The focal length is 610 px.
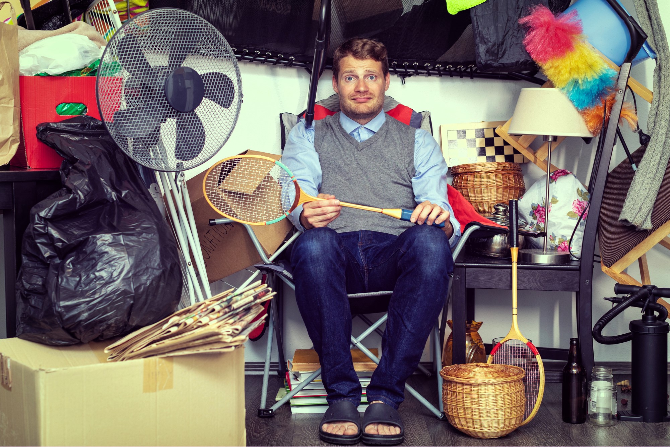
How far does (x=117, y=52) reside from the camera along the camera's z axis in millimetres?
1492

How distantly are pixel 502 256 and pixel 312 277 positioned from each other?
0.75m

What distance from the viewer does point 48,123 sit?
5.56 feet

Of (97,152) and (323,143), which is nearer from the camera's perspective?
(97,152)

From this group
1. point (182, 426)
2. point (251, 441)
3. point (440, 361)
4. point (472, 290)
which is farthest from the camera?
point (472, 290)

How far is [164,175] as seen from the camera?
6.13 ft

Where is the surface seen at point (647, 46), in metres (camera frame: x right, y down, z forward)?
(1.13, -0.64, 2.20)

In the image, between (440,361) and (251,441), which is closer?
(251,441)

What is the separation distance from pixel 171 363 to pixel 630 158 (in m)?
1.71

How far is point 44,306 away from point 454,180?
5.58 feet

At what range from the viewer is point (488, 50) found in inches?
89.2

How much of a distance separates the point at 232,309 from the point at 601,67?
158 centimetres

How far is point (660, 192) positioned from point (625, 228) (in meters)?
0.16

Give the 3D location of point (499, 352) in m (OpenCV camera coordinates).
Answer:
(0.58, 0.45, 2.12)

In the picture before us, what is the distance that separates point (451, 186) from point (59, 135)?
1.41 metres

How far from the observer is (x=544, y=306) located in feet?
8.85

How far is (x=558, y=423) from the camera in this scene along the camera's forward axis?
77.7 inches

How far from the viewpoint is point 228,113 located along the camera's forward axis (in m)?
1.78

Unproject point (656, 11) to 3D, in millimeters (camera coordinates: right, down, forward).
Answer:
(1171, -771, 2205)

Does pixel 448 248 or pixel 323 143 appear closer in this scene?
pixel 448 248

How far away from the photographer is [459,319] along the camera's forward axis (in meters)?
2.08

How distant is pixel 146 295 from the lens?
4.83ft

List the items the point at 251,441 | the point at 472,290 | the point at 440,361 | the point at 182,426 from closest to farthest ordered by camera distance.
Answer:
the point at 182,426, the point at 251,441, the point at 440,361, the point at 472,290
